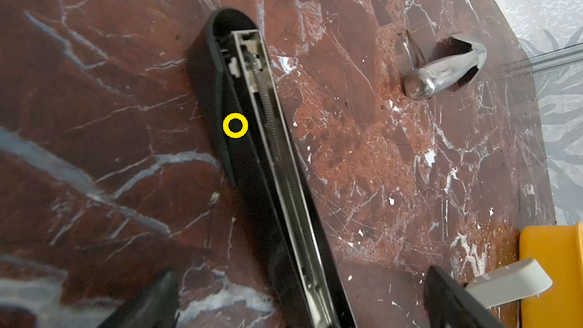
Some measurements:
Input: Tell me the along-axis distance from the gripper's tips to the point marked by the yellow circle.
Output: 4.2 cm
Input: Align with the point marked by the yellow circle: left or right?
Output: left
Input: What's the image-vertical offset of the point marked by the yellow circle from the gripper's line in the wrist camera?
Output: 3.5 cm up
